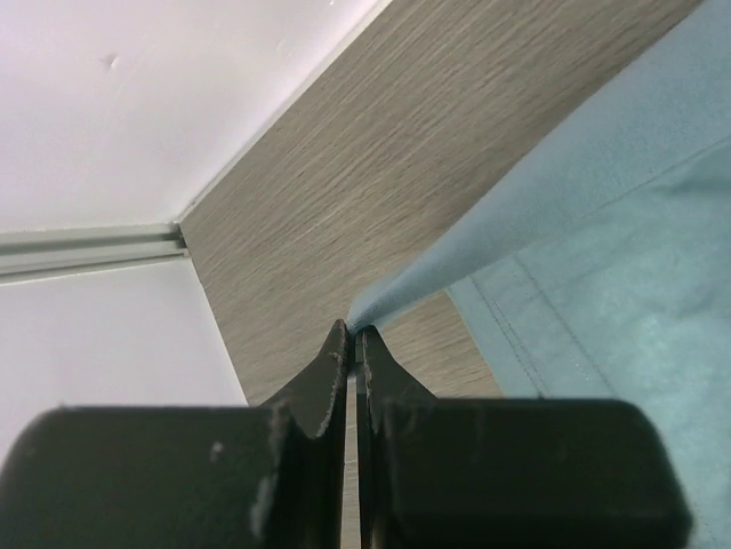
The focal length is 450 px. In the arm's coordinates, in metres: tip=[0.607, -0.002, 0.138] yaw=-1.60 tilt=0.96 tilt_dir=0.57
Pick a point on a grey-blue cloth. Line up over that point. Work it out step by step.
Grey-blue cloth: at (585, 273)
Spot straight below the gripper: (486, 291)
Offset right in the picture ≈ 0.047 m
Offset up in the picture ≈ 0.013 m
Picture right, in the arm's axes = (cos(yaw), sin(yaw)) = (cos(-1.60), sin(-1.60)) = (-0.029, -1.000)
Picture up, in the arm's axes = (-sin(yaw), cos(yaw)) = (1.000, -0.029)
Move = offset right * picture right + offset up * picture up = 0.047 * (-0.029, -1.000) + 0.013 * (1.000, -0.029) = (0.012, -0.047) m
Target = tip + move = (0.607, -0.002) + (0.012, -0.047) = (0.619, -0.049) m
Distance to move = sqrt(0.012^2 + (-0.047)^2) = 0.049 m
Lined up to begin with (within 0.02 m)? 0.049 >= 0.02, so no
